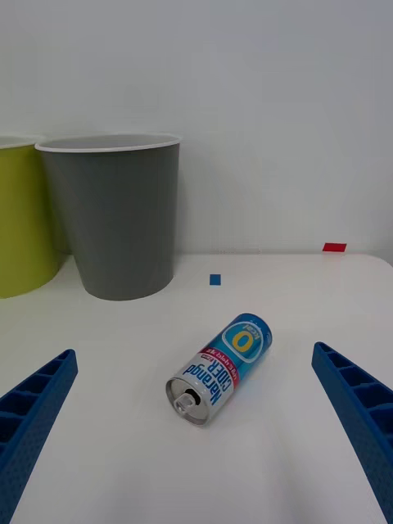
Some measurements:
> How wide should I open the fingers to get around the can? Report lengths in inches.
2.0 inches
